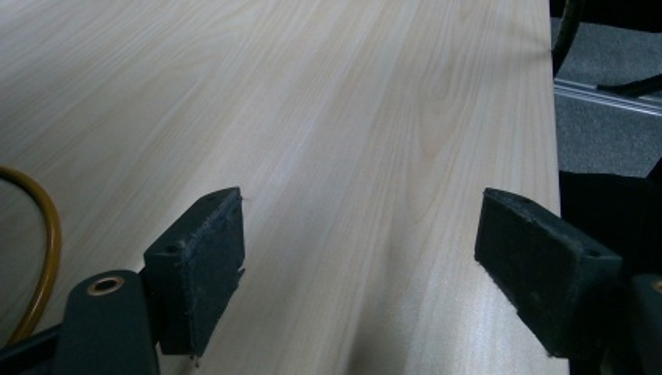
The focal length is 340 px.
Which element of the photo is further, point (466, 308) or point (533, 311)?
point (466, 308)

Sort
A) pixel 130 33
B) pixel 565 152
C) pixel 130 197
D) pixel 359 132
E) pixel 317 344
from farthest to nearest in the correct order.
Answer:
pixel 565 152, pixel 130 33, pixel 359 132, pixel 130 197, pixel 317 344

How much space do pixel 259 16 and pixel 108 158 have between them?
0.541 feet

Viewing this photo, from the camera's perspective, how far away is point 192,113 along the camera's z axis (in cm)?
21.1

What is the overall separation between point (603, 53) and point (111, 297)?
1.809 meters

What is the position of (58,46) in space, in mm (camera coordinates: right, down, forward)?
(-206, -107, 254)

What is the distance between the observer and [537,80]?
9.06 inches

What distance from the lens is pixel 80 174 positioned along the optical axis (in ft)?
0.605

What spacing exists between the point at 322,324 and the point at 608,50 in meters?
1.777

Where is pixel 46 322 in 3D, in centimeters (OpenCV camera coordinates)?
(-11.9, 5.6, 14.0)

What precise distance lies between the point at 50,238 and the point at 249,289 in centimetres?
10.0

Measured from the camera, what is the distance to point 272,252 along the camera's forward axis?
15.8cm

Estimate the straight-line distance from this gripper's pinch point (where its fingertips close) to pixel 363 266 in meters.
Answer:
0.050

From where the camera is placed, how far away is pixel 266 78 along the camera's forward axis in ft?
0.756

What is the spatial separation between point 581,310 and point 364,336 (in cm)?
8.6

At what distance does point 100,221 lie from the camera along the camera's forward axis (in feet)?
0.550

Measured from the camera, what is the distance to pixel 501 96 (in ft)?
0.724

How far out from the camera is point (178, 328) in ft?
0.230

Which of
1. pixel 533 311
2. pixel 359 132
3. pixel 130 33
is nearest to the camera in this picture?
pixel 533 311

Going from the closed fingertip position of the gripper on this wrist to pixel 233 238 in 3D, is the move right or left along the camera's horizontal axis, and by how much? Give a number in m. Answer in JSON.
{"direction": "left", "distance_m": 0.035}

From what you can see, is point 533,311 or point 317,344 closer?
point 533,311

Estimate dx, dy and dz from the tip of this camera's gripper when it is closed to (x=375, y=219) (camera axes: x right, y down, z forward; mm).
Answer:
(12, 8, 55)

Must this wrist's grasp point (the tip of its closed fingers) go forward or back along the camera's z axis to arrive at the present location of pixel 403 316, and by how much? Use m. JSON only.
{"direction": "forward", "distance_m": 0.028}

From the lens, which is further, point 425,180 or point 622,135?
point 622,135

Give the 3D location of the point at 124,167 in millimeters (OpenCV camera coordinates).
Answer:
(-115, -11, 187)

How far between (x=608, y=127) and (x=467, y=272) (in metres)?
1.320

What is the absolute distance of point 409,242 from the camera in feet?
0.528
